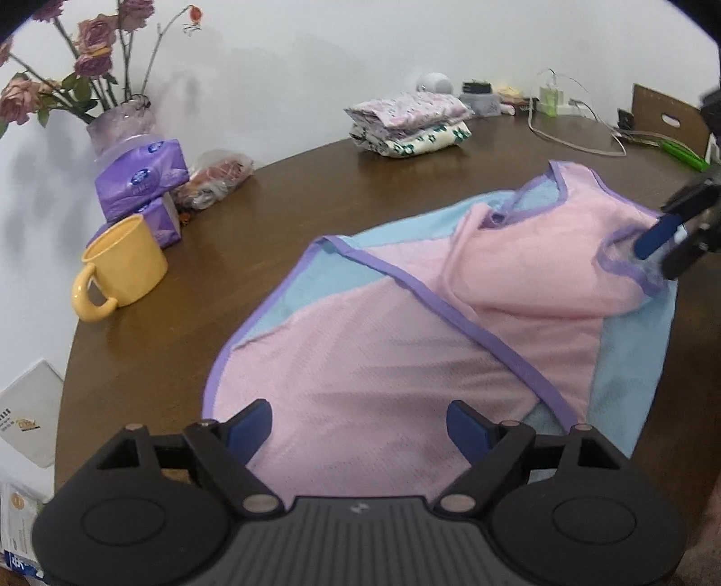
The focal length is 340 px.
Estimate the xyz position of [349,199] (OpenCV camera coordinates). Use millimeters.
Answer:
(-15, -156, 401)

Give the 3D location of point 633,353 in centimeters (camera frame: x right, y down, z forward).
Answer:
(18.8, 2.1, 17.1)

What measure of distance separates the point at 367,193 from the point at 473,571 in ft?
1.37

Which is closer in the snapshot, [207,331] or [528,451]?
[528,451]

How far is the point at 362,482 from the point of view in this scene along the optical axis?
155 millimetres

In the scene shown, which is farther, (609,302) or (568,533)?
(609,302)

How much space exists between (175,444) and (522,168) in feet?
1.70

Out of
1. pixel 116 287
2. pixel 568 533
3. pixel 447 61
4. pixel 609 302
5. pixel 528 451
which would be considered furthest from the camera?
pixel 447 61

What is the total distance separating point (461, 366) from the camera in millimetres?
195

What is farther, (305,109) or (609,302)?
(305,109)

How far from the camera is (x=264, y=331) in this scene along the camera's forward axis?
0.24m

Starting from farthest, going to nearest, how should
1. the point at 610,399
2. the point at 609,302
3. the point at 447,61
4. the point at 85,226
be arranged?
the point at 447,61 > the point at 85,226 > the point at 609,302 > the point at 610,399

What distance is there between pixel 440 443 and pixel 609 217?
333 millimetres

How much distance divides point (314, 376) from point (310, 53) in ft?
2.23

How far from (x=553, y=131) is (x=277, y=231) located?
66.9 cm

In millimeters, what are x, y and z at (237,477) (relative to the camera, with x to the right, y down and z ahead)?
(-28, 35, 65)

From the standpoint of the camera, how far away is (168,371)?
238 mm

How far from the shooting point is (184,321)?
0.28 metres

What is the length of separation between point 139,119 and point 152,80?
13.9 centimetres

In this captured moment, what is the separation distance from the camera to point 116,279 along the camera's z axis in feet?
0.97

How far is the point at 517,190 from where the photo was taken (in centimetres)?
35.7

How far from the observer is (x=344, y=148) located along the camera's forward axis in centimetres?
58.7

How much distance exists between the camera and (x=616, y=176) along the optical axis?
387 mm
